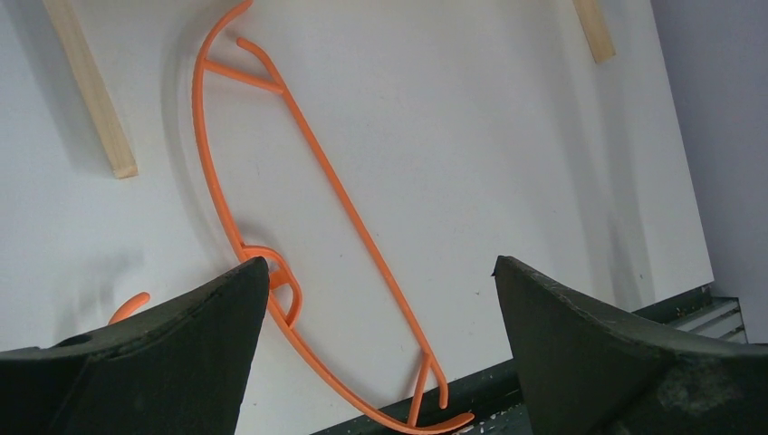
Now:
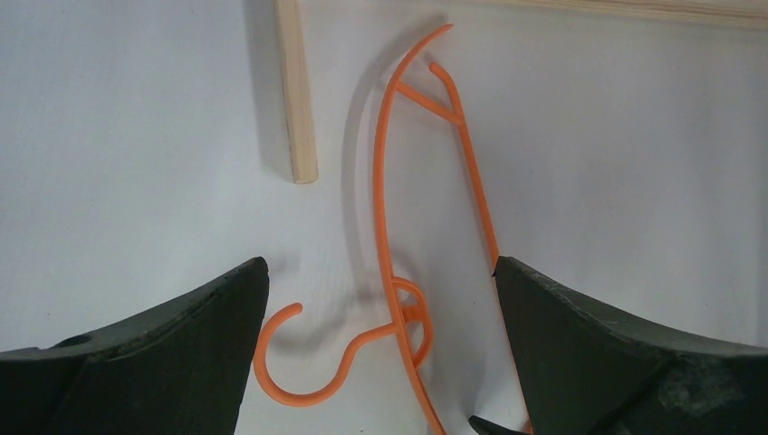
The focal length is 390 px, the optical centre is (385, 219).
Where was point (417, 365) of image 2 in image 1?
[290, 324]
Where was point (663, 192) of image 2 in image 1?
[490, 122]
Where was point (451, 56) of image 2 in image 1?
[258, 29]
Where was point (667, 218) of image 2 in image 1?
[499, 143]
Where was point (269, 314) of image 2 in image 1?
[119, 315]
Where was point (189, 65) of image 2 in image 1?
out of view
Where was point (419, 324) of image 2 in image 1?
[287, 287]
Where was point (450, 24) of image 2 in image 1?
out of view
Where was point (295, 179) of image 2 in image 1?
[116, 174]
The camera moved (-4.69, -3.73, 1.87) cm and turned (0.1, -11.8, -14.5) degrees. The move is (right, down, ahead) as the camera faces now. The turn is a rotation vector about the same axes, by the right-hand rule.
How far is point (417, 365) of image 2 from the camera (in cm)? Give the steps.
Same point in image 1: (290, 324)
Lens distortion: small
With the camera's turn undone = (290, 324) rotated by (-0.1, 11.8, 14.5) degrees = (349, 305)
Disparity in x = 349 - 417 = -68 px
Pixels from centre = 349 - 385 = -36 px
Depth = (focal length * move right - pixels from centre * move ahead) / disparity = (390 * (-4.69) - (-36) * 1.87) / (-68) = (-1829.1 - (-67.32)) / (-68) = -1761.78 / (-68) = 25.9 cm
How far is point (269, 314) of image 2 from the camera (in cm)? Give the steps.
Same point in image 1: (119, 315)
Lens distortion: small
With the camera's turn undone = (119, 315) rotated by (-0.1, 11.8, 14.5) degrees = (210, 252)
Disparity in y = 252 - 314 = -62 px
Pixels from centre = 252 - 219 = 33 px
Depth = (focal length * move down - pixels from centre * move ahead) / disparity = (390 * (-3.73) - 33 * 1.87) / (-62) = (-1454.7 - 61.71) / (-62) = -1516.41 / (-62) = 24.5 cm
